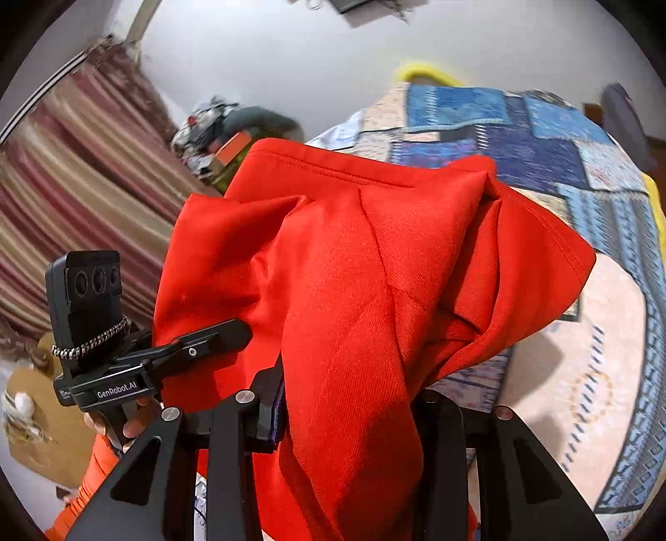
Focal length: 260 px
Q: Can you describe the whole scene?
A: Black gripper jaws hold a bunched-up red cloth in the middle of the view, with a second black gripping device visible on the left near a person's hand. Behind it is a surface covered with a blue and cream patchwork-patterned cloth. Striped curtains, a pale wall and a pile of fabric items are in the background.
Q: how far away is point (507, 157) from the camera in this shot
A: Approximately 32 cm.
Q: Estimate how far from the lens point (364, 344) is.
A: Approximately 7 cm.
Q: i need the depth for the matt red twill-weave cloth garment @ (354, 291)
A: Approximately 8 cm.
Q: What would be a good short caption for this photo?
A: A black gripper holds up a piece of red fabric in a bedroom-like space.
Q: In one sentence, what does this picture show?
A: It shows a red piece of cloth being held by black hand-held grippers above a patchwork-patterned cover, with striped curtains off to the left.
